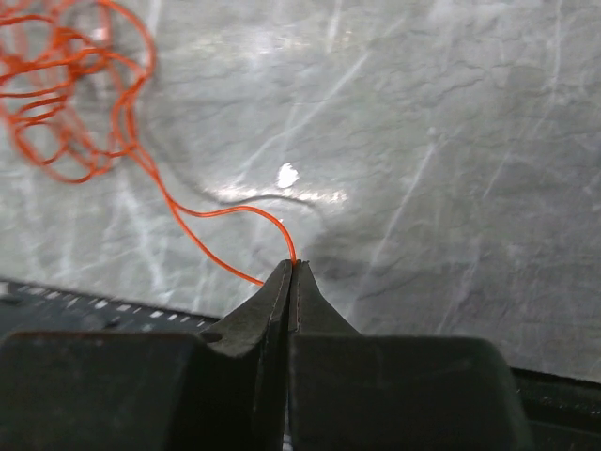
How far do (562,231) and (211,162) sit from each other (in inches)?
5.46

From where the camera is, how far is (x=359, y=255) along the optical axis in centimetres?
15.3

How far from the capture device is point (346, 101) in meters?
0.137

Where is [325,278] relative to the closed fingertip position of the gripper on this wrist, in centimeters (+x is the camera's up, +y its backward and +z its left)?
(-0.5, -1.1, -1.3)

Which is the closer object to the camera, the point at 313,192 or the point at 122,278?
the point at 313,192

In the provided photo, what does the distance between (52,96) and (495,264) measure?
8.54 inches

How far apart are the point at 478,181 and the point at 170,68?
0.436 feet

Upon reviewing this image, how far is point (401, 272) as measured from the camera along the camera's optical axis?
0.488 ft

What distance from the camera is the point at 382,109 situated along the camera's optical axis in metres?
0.134

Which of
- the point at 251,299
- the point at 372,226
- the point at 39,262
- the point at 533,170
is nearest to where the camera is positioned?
the point at 251,299

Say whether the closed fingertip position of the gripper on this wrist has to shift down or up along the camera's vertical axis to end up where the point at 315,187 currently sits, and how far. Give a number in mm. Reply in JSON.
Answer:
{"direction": "up", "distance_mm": 33}

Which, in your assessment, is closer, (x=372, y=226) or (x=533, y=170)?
(x=533, y=170)

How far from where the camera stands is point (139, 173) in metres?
0.177

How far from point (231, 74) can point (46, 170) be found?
0.407 ft

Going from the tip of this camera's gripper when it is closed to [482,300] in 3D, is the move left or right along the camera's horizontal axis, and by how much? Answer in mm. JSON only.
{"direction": "right", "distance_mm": 72}

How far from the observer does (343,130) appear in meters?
0.141

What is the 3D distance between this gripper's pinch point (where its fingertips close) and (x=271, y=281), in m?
0.033

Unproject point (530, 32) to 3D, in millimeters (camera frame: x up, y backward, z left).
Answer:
(60, -114, -69)

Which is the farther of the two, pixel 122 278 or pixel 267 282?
pixel 122 278

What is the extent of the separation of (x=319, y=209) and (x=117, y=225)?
111 mm

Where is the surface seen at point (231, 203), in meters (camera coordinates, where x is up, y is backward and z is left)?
(0.009, -0.165, 0.034)

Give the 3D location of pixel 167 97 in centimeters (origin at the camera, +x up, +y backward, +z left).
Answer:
(5.5, -16.1, 6.2)

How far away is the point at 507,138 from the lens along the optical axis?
124 mm

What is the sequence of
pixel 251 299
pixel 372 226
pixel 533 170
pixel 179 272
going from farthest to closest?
pixel 179 272 → pixel 372 226 → pixel 533 170 → pixel 251 299

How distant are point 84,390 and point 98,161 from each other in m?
0.181

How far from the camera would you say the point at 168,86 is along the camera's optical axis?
159 mm

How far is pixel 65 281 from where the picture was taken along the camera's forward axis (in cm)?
21.6
